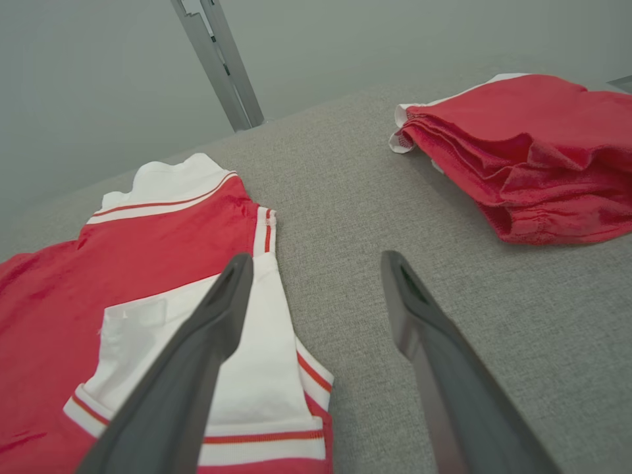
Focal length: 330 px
Distance between the garment seen at <16, 316> and the surface at <366, 442> please
About 29.8 centimetres, straight-line.
Please tell me the depth of the surface at <488, 320> as seen from the camera.
Somewhere near 17.9 centimetres.
Which is more close to camera, the surface at <275, 205> or the surface at <366, 442>?
The surface at <366, 442>, by the look of it.
Depth check: which is nearer the camera, the surface at <500, 58> or the garment seen at <16, 316>?
The garment seen at <16, 316> is closer to the camera.
